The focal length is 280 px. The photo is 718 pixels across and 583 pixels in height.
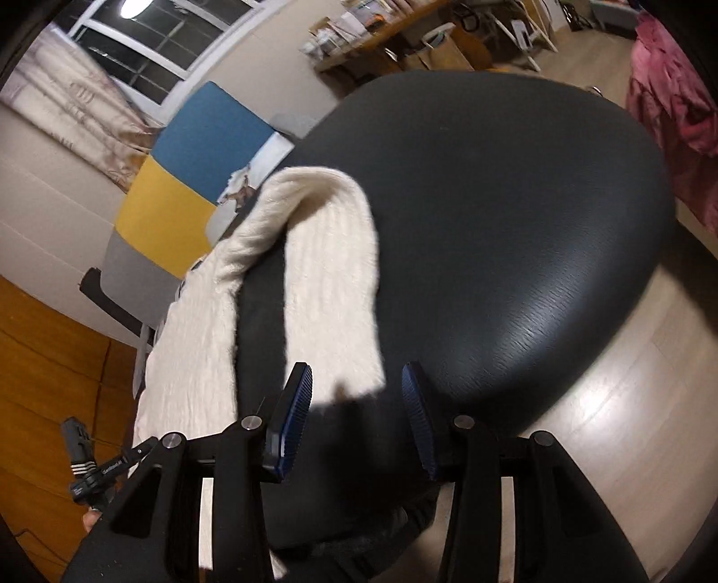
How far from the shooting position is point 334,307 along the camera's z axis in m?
0.215

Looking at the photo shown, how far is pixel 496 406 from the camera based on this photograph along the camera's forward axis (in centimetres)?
12.4

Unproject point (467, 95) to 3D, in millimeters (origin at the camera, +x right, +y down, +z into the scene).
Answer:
(130, -236, 232)

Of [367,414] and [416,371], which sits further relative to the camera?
[367,414]

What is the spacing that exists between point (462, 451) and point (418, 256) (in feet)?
0.497

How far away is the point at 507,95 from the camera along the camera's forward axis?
19.4 cm

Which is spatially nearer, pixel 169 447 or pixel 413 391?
pixel 169 447

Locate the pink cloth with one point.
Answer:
(673, 107)

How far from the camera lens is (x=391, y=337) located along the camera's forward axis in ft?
0.596

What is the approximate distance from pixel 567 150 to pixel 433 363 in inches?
7.68

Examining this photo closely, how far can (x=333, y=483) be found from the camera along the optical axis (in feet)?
0.518

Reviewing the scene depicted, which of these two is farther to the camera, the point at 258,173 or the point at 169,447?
the point at 258,173

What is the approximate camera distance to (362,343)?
0.188m

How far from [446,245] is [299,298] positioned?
13.3 cm

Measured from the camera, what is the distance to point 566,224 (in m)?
0.131

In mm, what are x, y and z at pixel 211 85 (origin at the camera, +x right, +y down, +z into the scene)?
(-579, -866, 738)

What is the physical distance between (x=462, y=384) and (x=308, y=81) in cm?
145.4

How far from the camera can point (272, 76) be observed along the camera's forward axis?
3.119 feet

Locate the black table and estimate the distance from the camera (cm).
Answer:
[515,251], 15.1 cm
